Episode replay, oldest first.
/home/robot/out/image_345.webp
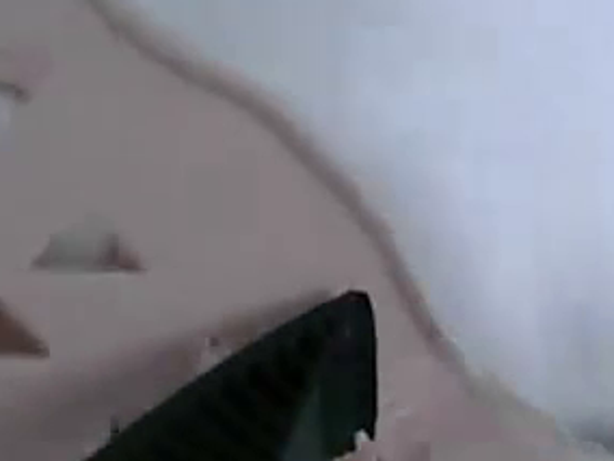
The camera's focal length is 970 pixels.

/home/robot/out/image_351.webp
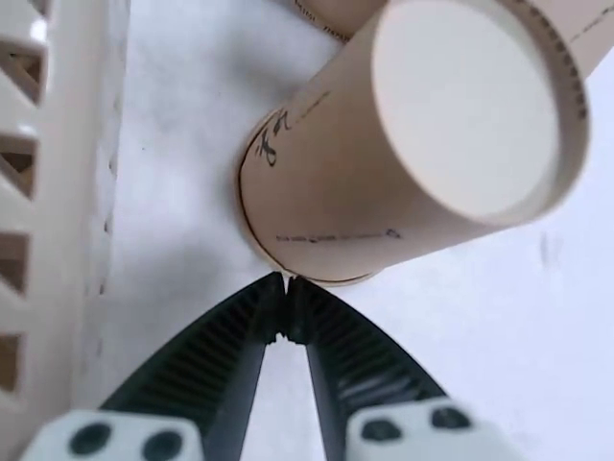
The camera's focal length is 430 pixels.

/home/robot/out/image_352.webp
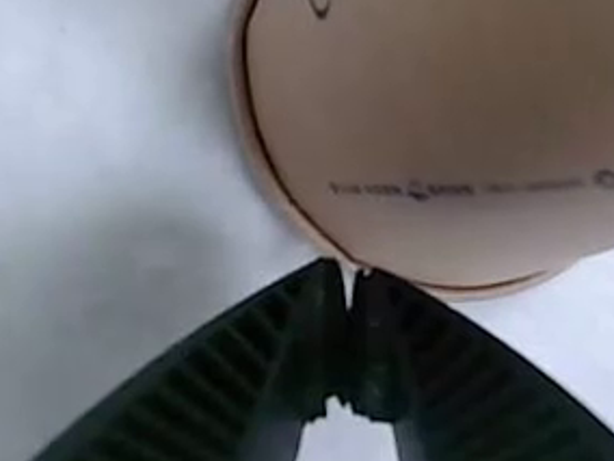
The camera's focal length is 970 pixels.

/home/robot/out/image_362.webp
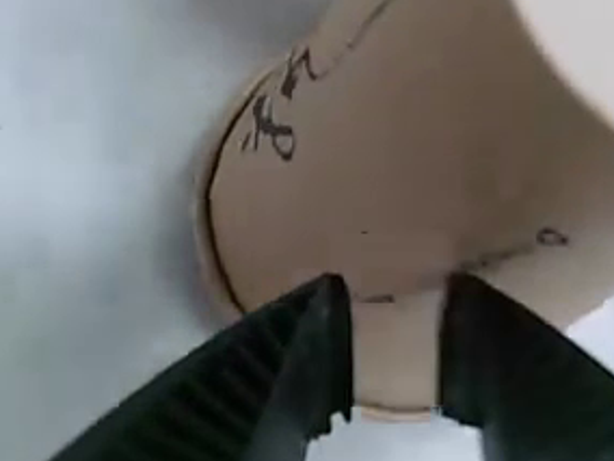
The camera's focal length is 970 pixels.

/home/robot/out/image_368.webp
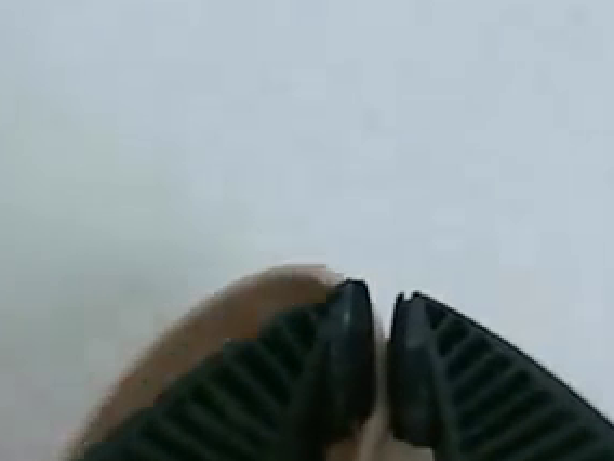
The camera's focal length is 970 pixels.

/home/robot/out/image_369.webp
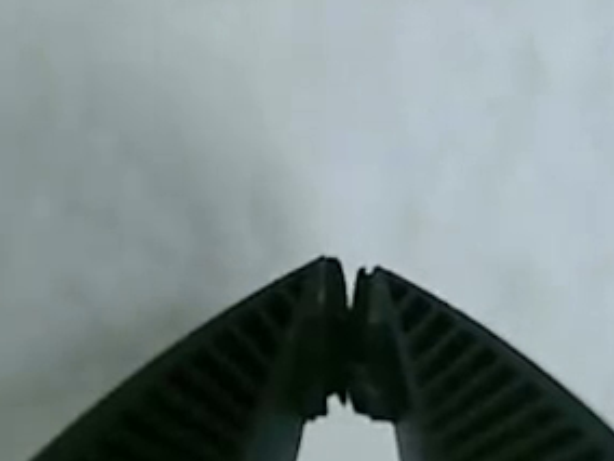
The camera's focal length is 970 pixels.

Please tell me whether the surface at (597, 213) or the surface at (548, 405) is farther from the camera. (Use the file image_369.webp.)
surface at (597, 213)
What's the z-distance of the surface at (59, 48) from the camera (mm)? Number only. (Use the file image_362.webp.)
178
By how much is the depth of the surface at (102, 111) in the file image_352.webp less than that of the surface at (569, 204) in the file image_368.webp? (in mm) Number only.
85
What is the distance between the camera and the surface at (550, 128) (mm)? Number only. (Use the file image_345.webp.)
204
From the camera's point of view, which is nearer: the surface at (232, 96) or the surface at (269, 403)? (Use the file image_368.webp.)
surface at (269, 403)
